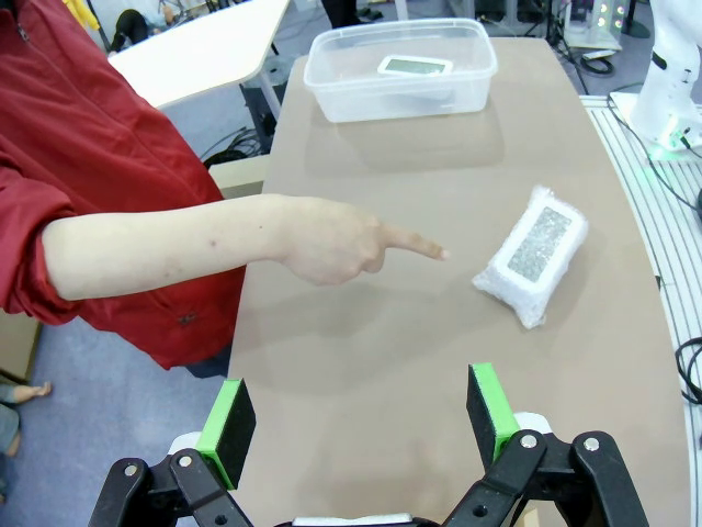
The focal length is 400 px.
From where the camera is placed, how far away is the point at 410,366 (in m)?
0.47

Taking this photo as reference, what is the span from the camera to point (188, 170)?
59.7cm

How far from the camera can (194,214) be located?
13.49 inches

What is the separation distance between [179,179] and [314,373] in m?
0.36

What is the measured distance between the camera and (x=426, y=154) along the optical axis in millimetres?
626

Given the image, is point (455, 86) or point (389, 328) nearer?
point (389, 328)

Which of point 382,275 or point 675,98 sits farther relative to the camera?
point 675,98

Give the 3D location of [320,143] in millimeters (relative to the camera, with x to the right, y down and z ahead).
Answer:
(-61, -227, 684)

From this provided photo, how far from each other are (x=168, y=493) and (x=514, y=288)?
42.3 centimetres

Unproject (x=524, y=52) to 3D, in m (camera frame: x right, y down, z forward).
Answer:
(0.375, -0.483, 0.734)

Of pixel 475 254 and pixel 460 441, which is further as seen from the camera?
pixel 475 254

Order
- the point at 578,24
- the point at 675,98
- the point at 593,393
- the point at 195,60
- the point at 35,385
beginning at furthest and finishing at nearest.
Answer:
the point at 578,24, the point at 35,385, the point at 195,60, the point at 675,98, the point at 593,393

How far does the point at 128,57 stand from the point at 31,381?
183.2 centimetres

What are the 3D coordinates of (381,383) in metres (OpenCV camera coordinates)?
(0.031, 0.135, 0.463)

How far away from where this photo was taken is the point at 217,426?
11.4 centimetres

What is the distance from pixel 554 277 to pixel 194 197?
536mm

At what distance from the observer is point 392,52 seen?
73.0 centimetres

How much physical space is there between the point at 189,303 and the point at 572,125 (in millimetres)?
726

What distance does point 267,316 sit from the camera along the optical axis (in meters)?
0.54

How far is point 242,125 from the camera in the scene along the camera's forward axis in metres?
2.23

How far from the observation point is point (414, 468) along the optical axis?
16.05 inches

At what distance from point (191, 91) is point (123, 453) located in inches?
59.18

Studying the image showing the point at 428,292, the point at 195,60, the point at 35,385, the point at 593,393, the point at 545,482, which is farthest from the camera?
the point at 35,385
